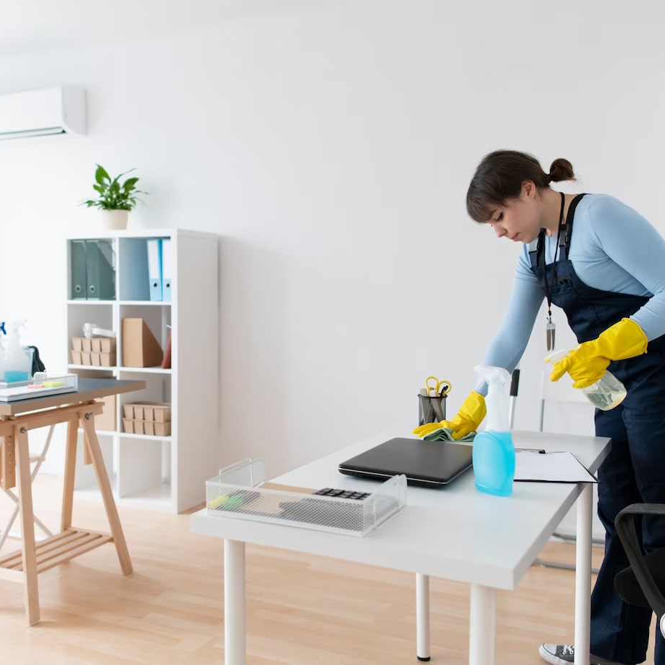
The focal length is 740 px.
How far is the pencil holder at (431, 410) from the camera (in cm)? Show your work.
Endpoints: (420, 394), (420, 426)
Physical size ≈ 9.0 cm
Size in pixels = 426 - 394 = 32 px
Depth = focal length × physical size / size in pixels = 740 × 9.0 / 32 = 208.1 cm
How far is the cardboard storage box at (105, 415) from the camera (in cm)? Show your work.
Endpoints: (109, 395), (107, 431)
Physical size ≈ 20.4 cm
Size in pixels = √((109 - 107)² + (431 - 395)²) = 36 px
Depth = focal length × physical size / size in pixels = 740 × 20.4 / 36 = 419.3 cm
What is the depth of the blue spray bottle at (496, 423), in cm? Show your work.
Endpoints: (494, 367), (493, 495)
Physical size ≈ 24.8 cm
Size in pixels = √((494 - 493)² + (495 - 367)²) = 128 px
Depth = focal length × physical size / size in pixels = 740 × 24.8 / 128 = 143.4 cm
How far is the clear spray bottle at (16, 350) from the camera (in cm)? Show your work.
Endpoints: (16, 321), (16, 382)
Physical size ≈ 25.0 cm
Size in pixels = 382 - 321 = 61 px
Depth = focal length × physical size / size in pixels = 740 × 25.0 / 61 = 303.3 cm
